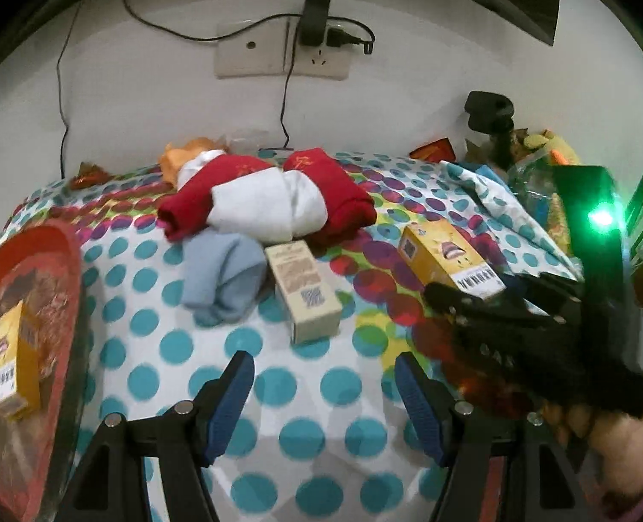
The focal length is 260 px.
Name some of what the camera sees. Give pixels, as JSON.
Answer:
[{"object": "red tray", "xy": [68, 263]}]

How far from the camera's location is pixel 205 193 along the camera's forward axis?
0.553ft

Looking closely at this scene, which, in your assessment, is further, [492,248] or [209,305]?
[492,248]

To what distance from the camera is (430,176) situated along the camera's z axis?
35.6cm

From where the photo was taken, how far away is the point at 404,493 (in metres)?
0.093

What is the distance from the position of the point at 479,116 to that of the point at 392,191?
0.755 feet

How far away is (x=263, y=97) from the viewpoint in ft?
0.968

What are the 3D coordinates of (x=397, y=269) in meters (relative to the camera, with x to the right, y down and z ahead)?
(0.063, 0.007, 0.211)

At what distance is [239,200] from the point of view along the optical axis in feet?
0.505

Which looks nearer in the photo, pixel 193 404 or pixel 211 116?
pixel 193 404

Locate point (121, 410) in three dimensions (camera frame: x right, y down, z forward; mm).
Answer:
(-122, 86, 104)

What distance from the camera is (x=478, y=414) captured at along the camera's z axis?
0.203 ft

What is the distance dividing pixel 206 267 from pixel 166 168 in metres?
0.199

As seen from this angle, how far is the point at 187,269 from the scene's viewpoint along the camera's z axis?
146 mm

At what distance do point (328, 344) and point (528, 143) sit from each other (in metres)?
0.505

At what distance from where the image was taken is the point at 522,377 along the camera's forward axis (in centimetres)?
8.5

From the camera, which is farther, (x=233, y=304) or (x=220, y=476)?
(x=233, y=304)

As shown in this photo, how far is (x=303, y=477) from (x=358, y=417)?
4.6cm
